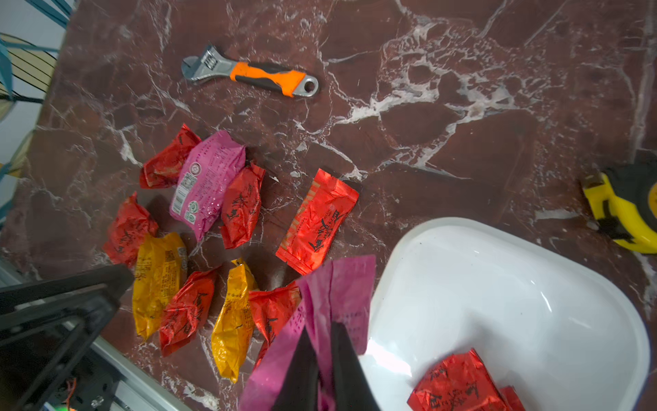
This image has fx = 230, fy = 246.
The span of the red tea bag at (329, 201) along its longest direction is 106 mm.
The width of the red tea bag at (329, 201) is 48 mm.
